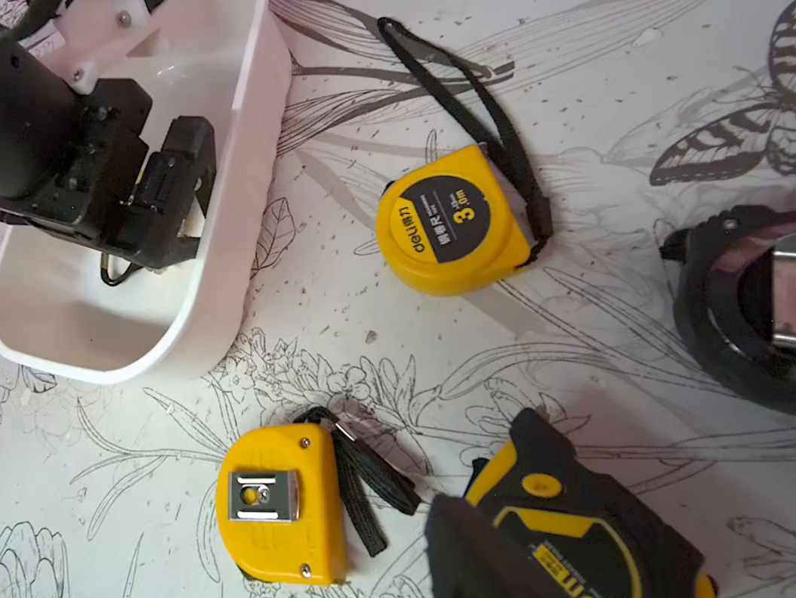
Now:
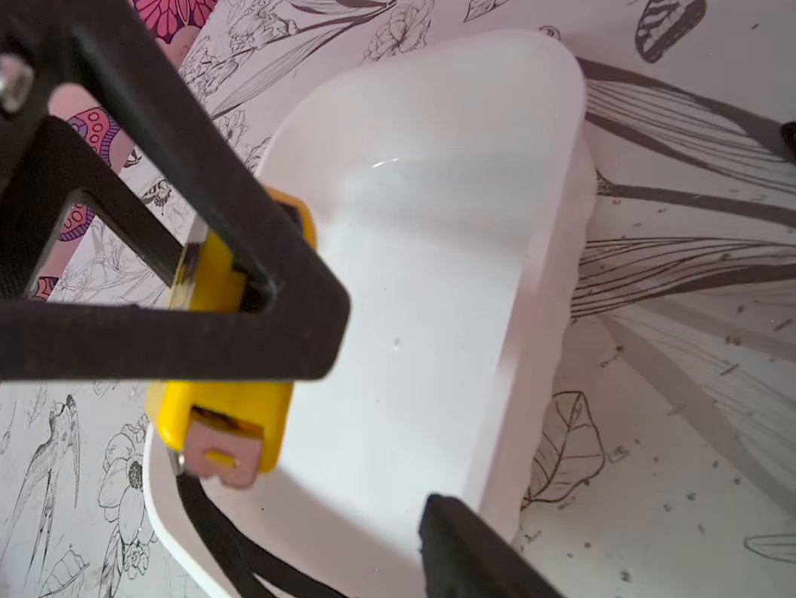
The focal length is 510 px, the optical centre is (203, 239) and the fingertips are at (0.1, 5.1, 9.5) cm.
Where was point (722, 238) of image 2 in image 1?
[352, 91]
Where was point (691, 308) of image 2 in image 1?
[337, 134]
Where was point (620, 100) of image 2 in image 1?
[308, 12]
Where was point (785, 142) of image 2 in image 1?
[379, 30]
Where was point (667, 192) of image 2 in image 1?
[328, 68]
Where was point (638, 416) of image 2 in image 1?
[311, 203]
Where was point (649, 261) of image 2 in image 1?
[319, 112]
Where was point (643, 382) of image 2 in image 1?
[314, 182]
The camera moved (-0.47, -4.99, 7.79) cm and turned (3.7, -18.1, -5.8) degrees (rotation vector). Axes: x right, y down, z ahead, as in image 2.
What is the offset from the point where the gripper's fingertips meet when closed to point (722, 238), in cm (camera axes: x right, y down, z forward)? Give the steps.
Match in image 1: (352, 91)
Lens distortion: small
With the camera's turn undone = (352, 91) rotated by (-3.7, 18.1, 5.8) degrees = (563, 132)
Parallax in x = 563 - 722 = -159 px
Pixels from centre = 563 - 203 = 360 px
Depth = (focal length * move right - pixels from centre * move ahead) / parallax = (510 * (-0.47) - 360 * 7.79) / (-159) = (-239.7 - 2804.4) / (-159) = -3044.1 / (-159) = 19.1 cm
Right of the camera = (x - centre x) * depth / focal length = (722 - 203) * 19.1 / 510 = 19.4 cm
Down from the camera = (y - centre y) * depth / focal length = (238 - 239) * 19.1 / 510 = 0.0 cm
Offset = (right, down, depth) - fingertips = (19.4, 0.0, 19.1) - (0.1, 5.1, 9.5) = (19.3, -5.1, 9.6) cm
Would the fingertips close on that exact spot? no
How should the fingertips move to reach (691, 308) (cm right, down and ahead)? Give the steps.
Match in image 1: (337, 134)
Lens distortion: small
With the camera's turn undone = (337, 134) rotated by (-3.7, 18.1, 5.8) degrees = (539, 180)
Parallax in x = 539 - 691 = -152 px
Pixels from centre = 539 - 203 = 336 px
Depth = (focal length * move right - pixels from centre * move ahead) / parallax = (510 * (-0.47) - 336 * 7.79) / (-152) = (-239.7 - 2617.44) / (-152) = -2857.14 / (-152) = 18.8 cm
Right of the camera = (x - centre x) * depth / focal length = (691 - 203) * 18.8 / 510 = 18.0 cm
Down from the camera = (y - centre y) * depth / focal length = (308 - 239) * 18.8 / 510 = 2.5 cm
Offset = (right, down, depth) - fingertips = (18.0, 2.5, 18.8) - (0.1, 5.1, 9.5) = (17.9, -2.6, 9.3) cm
Would the fingertips close on that exact spot? no
